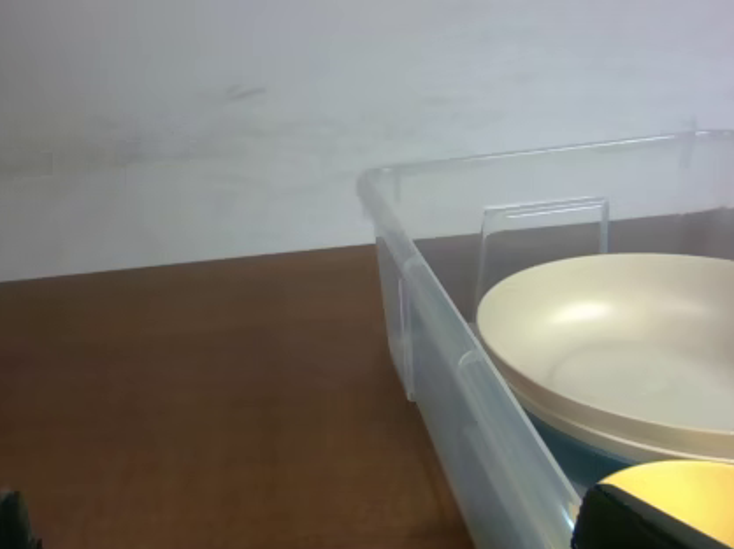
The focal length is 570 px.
### Along the tool's pointing axis, how far past the tip is the pale bowl at <661, 342> in centimeters?
26.0 cm.

### Horizontal alignment with the pale bowl at <661, 342> requires moving which way, left or right?
Right.

